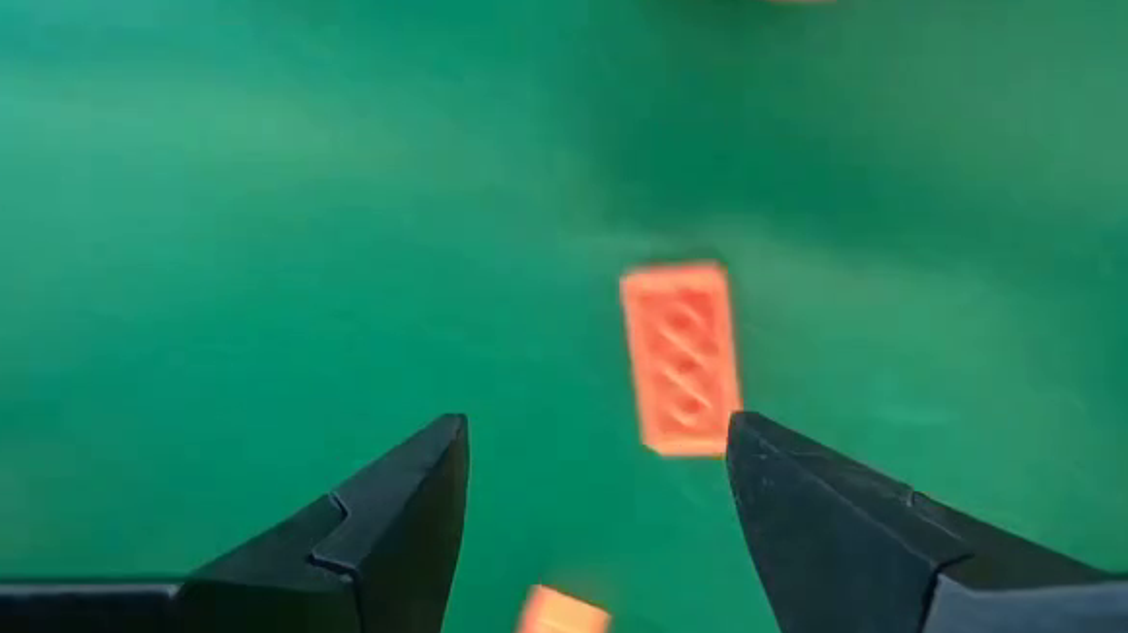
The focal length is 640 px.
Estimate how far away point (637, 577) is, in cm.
28.4
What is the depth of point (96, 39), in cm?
27.9
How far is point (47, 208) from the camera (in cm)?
32.2
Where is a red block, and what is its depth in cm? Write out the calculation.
Position in the image: (680, 358)
Edge pixels: (671, 265), (695, 456)
Apparent span = √((695 − 671)² + (456 − 265)²) = 193 px
Actual span ≈ 7.4 cm
Distance from the camera = focal length × actual span ÷ apparent span = 640 × 7.4 ÷ 193 = 24.5 cm
